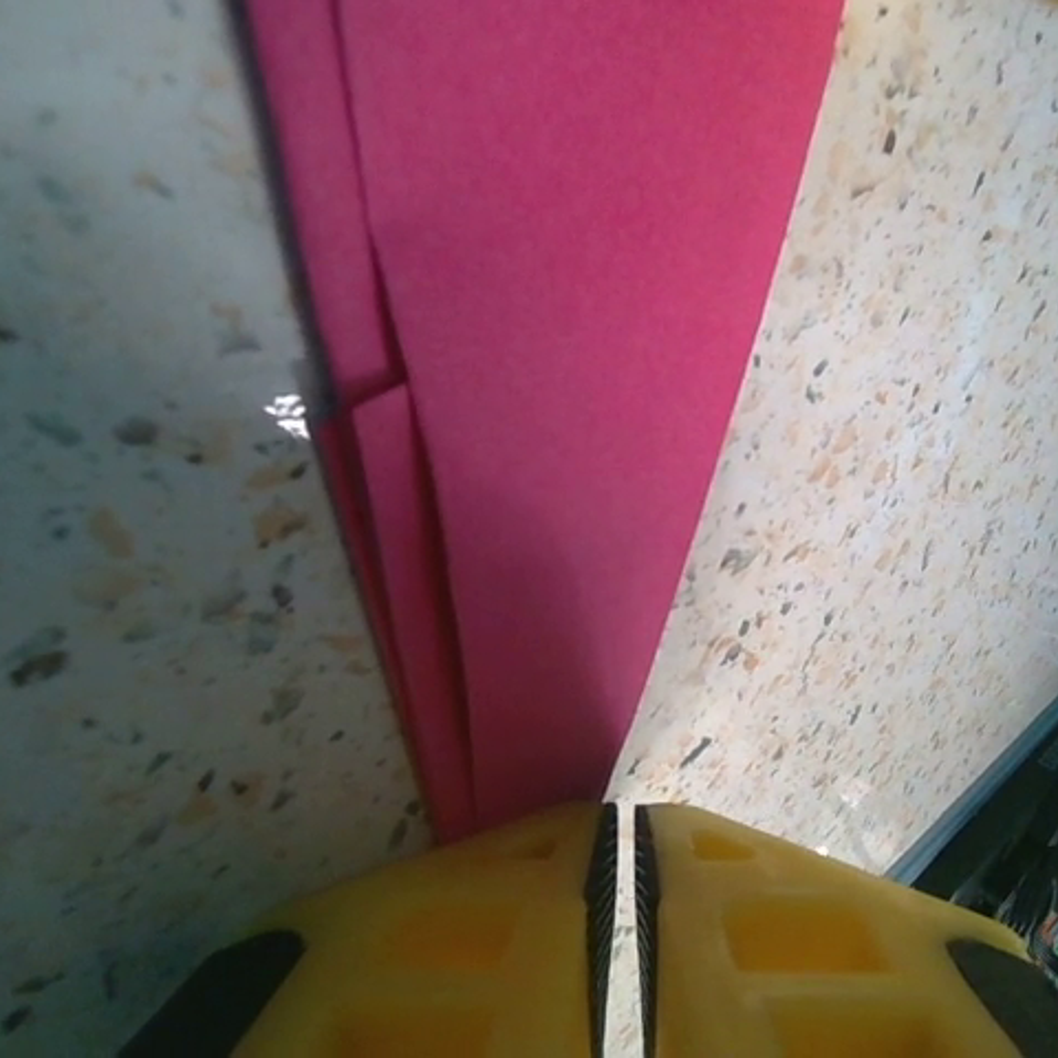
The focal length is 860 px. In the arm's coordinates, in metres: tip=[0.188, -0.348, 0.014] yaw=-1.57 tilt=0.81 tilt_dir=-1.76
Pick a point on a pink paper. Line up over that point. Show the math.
Pink paper: at (583, 166)
Going straight down, the gripper lands at: (590, 815)
Error right in the picture ≈ 0.000 m
Error up in the picture ≈ 0.069 m
Picture right, in the arm's axes = (cos(yaw), sin(yaw)) = (cos(-1.57), sin(-1.57)) = (0.001, -1.000)
Picture up, in the arm's axes = (-sin(yaw), cos(yaw)) = (1.000, 0.001)
Move = error right * picture right + error up * picture up = 0.000 * (0.001, -1.000) + 0.069 * (1.000, 0.001) = (0.069, 0.000) m
New position = tip + move = (0.188, -0.348) + (0.069, 0.000) = (0.257, -0.348) m
Distance to move = sqrt(0.069^2 + 0.000^2) = 0.069 m
Lined up before the move (within 0.02 m)? 0.069 >= 0.02, so no
